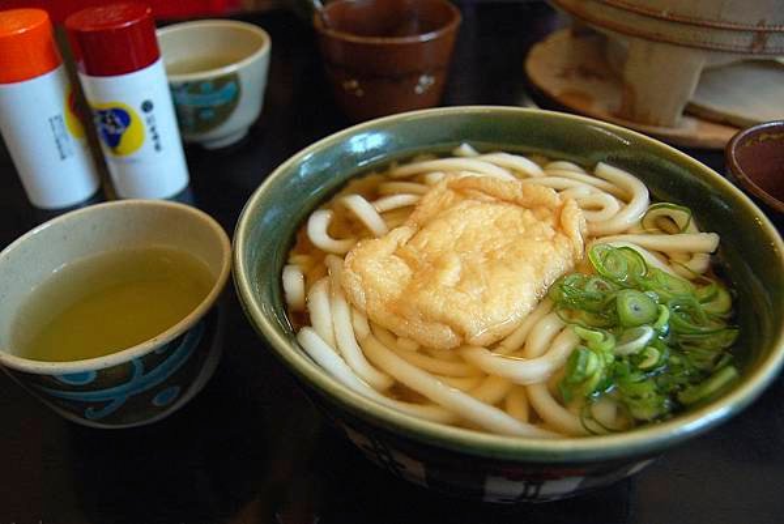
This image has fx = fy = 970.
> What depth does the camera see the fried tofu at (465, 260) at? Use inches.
12.8 in from the camera.
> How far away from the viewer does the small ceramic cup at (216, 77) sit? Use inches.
That's 18.0 in.
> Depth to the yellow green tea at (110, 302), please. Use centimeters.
It's about 36.4 cm away.
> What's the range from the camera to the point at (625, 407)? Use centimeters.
Roughly 28.5 cm.
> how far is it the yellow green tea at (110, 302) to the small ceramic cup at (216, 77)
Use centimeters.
Best guess: 14.0 cm.
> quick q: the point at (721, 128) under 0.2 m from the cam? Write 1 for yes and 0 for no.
0
